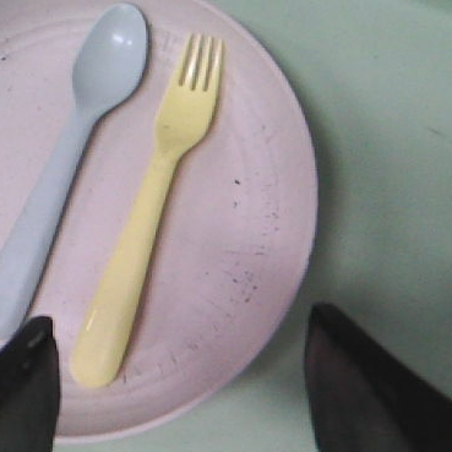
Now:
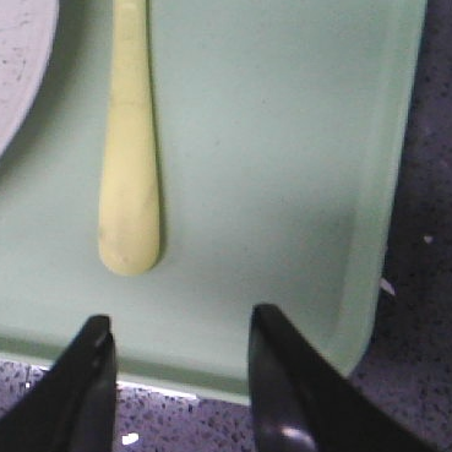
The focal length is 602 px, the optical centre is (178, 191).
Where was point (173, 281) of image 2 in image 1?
out of view
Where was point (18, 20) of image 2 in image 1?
[254, 249]
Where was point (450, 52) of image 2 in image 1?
out of view
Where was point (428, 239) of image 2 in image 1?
out of view
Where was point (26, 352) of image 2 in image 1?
out of view
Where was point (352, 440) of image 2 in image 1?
on the gripper
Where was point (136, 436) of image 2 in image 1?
out of view
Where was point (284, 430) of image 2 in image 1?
on the gripper
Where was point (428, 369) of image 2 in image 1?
out of view
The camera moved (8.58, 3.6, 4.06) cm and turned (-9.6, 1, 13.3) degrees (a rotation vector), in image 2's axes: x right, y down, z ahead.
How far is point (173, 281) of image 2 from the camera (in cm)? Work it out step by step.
In image 1: out of view, so can't triangulate
Estimated depth ≈ 21.9 cm
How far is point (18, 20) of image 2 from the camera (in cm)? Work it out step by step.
In image 1: (254, 249)
Lens distortion: small
With the camera's turn undone = (254, 249) rotated by (9.6, -1, -13.3) degrees = (243, 131)
Disparity in x = 243 - 18 = 225 px
Pixels from centre = 243 - 178 = 65 px
Depth = (focal length * move right - pixels from centre * move ahead) / disparity = (602 * 8.58 - 65 * 4.06) / 225 = (5165.16 - 263.9) / 225 = 4901.26 / 225 = 21.8 cm
